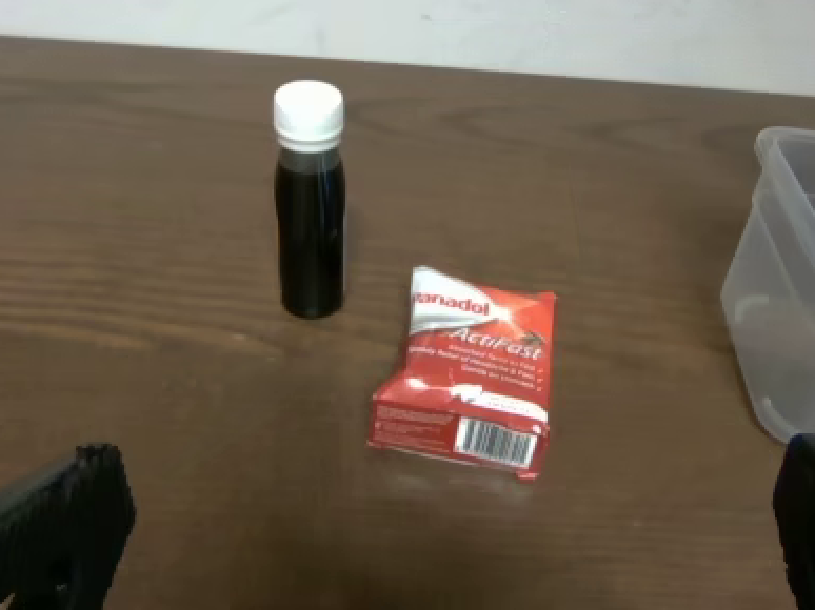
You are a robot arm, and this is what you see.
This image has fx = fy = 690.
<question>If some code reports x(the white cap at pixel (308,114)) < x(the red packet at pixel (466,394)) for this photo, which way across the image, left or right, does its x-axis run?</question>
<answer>Right</answer>
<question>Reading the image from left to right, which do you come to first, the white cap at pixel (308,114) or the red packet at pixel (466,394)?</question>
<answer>The white cap</answer>
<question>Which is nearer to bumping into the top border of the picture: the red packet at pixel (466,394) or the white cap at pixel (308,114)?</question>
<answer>The white cap</answer>
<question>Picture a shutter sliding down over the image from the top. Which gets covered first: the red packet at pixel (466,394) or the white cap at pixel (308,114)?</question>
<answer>The white cap</answer>
